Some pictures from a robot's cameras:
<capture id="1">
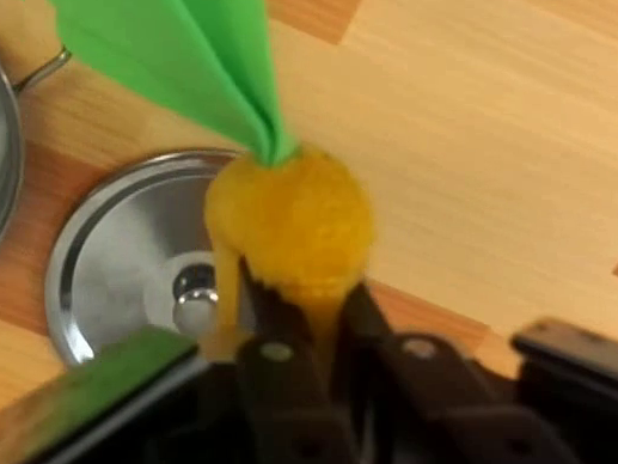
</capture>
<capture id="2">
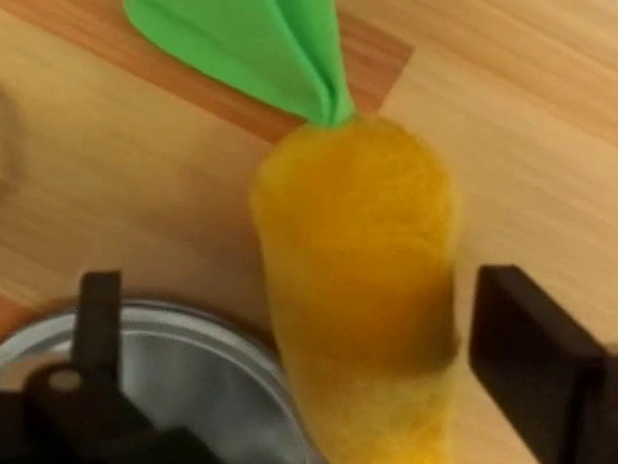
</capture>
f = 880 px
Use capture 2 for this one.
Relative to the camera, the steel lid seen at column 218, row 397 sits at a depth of 0.21 m.
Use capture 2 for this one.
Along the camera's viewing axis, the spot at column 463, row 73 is 0.19 m out.
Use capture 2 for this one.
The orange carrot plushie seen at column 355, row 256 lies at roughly 0.16 m from the camera.
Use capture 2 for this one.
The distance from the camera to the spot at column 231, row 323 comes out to 0.20 m.
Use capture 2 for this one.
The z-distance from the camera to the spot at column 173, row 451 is 0.09 m.
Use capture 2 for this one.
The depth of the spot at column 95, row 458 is 0.09 m.
